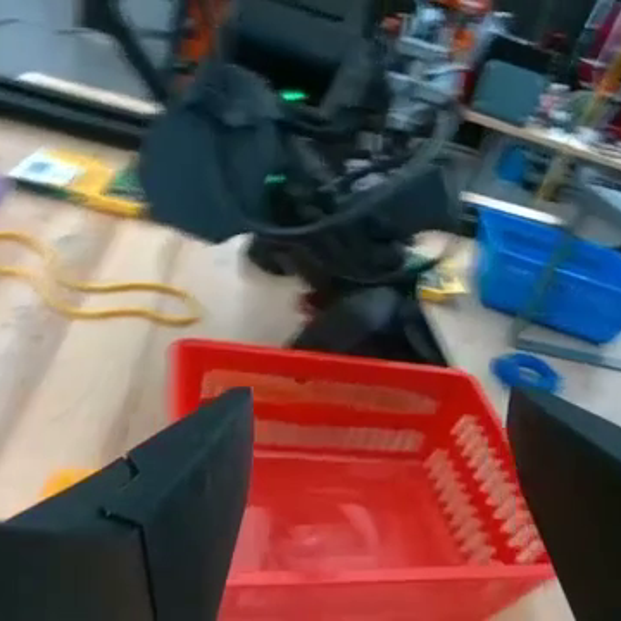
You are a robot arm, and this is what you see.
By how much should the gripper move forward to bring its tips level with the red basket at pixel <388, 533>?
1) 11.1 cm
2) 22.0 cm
1
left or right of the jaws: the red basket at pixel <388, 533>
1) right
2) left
1
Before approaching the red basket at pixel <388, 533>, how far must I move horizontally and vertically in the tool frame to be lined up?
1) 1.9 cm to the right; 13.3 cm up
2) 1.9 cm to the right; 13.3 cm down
2
